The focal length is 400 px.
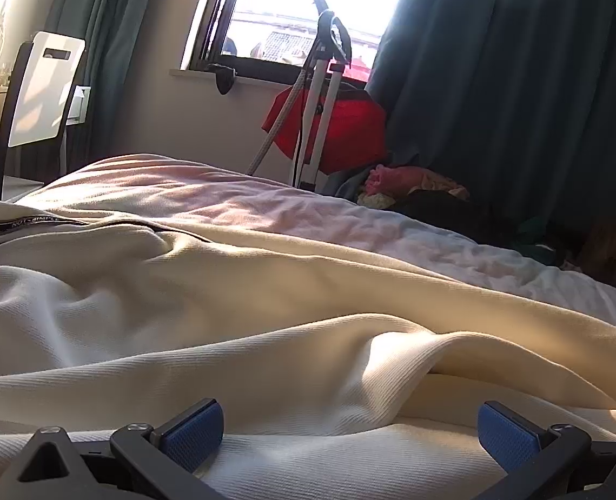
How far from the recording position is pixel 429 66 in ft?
4.713

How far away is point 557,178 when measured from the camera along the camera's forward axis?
152.2cm

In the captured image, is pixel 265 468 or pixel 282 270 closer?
pixel 265 468

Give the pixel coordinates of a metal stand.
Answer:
[326, 115]

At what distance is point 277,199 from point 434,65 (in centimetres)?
124.2

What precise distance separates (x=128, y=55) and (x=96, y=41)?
0.602 feet

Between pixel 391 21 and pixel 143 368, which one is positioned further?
pixel 391 21

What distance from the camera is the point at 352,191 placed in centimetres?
147.1

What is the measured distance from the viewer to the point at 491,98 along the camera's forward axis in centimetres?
148.0

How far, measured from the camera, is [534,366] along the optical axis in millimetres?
182

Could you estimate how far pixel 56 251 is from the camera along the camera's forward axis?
0.240m

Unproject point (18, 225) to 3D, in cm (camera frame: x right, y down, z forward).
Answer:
(-22.4, -2.8, 25.2)

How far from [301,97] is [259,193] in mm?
762

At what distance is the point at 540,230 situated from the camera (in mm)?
1241

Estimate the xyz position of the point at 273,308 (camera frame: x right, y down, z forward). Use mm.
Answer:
(-23, 38, 261)

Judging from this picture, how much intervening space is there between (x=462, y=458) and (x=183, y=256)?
20.6cm

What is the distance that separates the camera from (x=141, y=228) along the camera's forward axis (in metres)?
0.268

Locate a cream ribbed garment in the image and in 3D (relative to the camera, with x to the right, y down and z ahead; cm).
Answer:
[240,309], at (-4.4, 3.8, 25.7)

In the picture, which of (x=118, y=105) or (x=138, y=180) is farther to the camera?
(x=118, y=105)

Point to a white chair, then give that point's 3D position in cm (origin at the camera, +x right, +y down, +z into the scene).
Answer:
[42, 92], at (-84.6, -52.6, 100.5)

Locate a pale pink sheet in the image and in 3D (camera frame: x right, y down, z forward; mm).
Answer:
(251, 200), at (-72, -64, 511)
